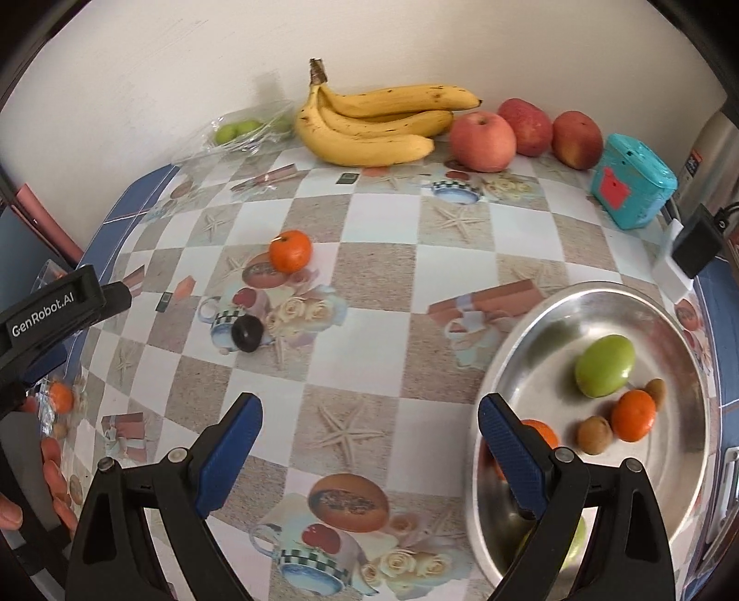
- What distance separates the surface at (396,306) from the camera? Report lengths in m.
- Roughly 0.204 meters from the viewpoint.
- What's the depth of the surface at (437,324) in this frame? Report lengths in m.
- The surface at (437,324) sits about 0.193 meters away.
- the surface at (485,379) vs the surface at (361,77), which is further away
- The surface at (361,77) is the more distant one.
- Please determine how far apart the surface at (396,306) and the surface at (361,77) are. Report lengths in m.
- It comes to 0.336 meters.
- How far away does the surface at (216,382) sit from the point where this was shot? Report lengths in m.
- About 0.200 meters from the camera.
